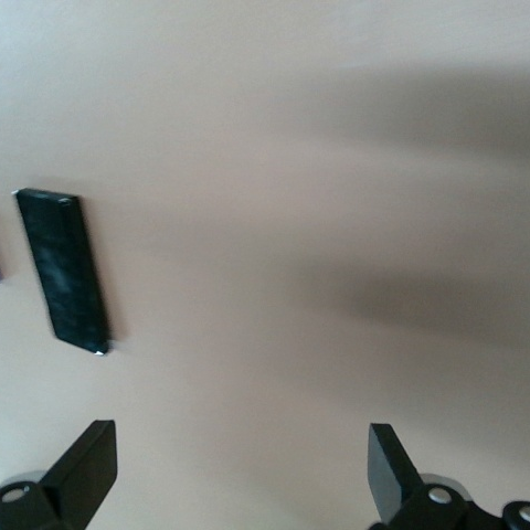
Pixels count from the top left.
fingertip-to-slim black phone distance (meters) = 0.29
